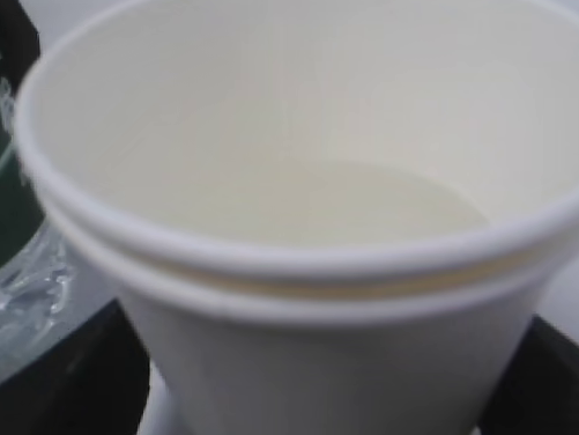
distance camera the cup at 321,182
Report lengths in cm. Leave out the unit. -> 12.8
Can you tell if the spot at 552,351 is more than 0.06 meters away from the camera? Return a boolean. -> True
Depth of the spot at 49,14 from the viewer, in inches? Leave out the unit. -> 13.0
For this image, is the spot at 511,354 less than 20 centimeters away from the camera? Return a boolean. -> True
